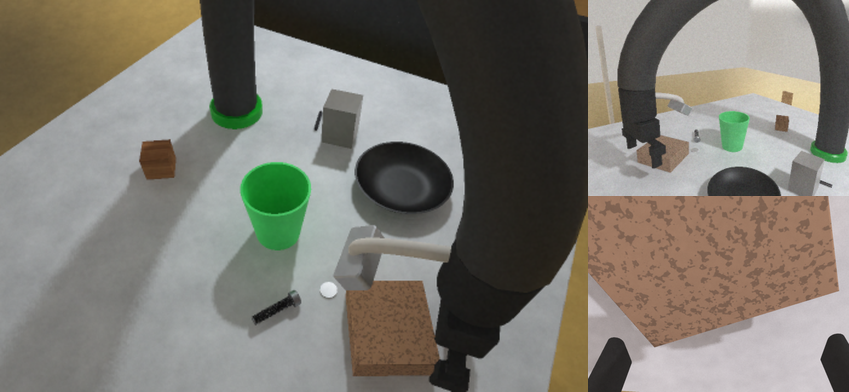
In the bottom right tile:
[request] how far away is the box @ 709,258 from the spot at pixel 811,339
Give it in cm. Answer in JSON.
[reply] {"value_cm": 12.3}
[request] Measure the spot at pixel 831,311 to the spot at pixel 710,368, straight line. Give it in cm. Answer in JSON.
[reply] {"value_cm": 10.4}
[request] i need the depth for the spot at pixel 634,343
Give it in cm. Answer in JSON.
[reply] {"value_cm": 17.4}
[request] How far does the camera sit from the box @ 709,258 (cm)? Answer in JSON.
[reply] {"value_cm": 9.1}
